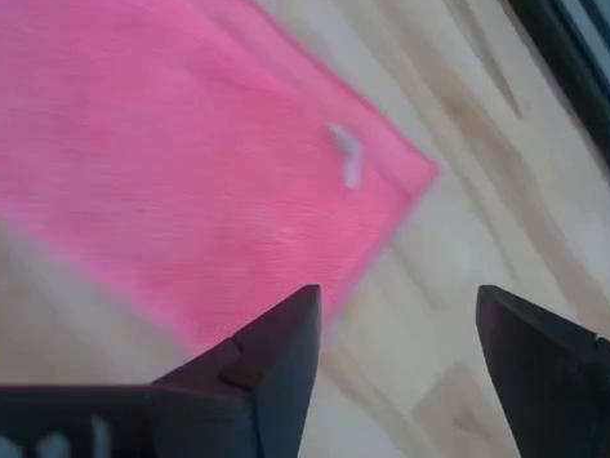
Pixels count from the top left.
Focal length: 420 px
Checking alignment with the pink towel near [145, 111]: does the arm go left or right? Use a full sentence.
To bring the tool in line with the pink towel near [145, 111], nudge it left.
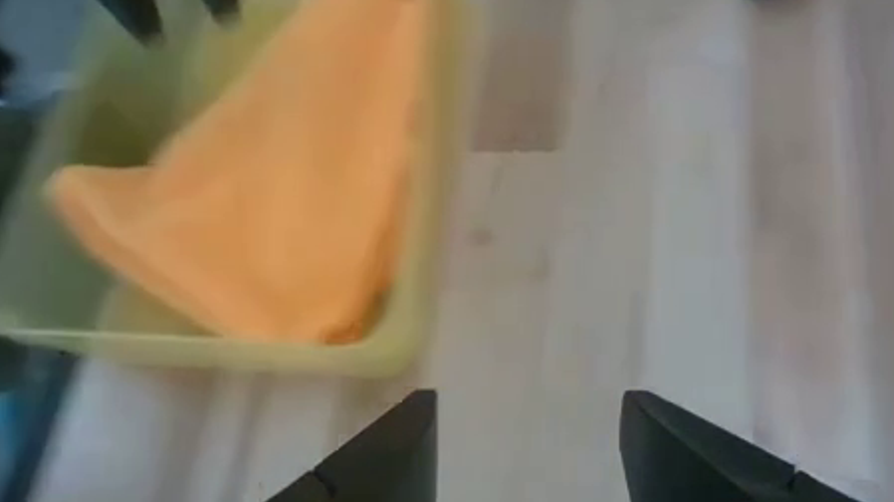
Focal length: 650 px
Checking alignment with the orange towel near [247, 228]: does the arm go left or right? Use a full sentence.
To bring the tool in line with the orange towel near [247, 228], nudge it left.
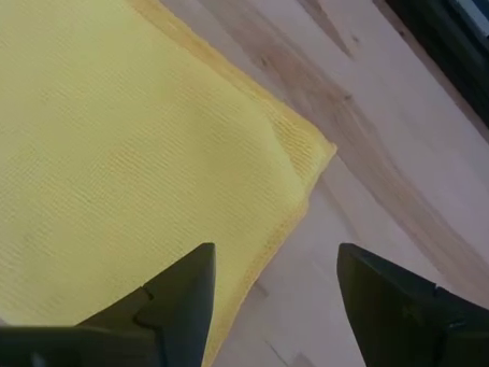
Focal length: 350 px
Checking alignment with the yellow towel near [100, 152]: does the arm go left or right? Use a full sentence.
To bring the tool in line with the yellow towel near [100, 152], nudge it left.
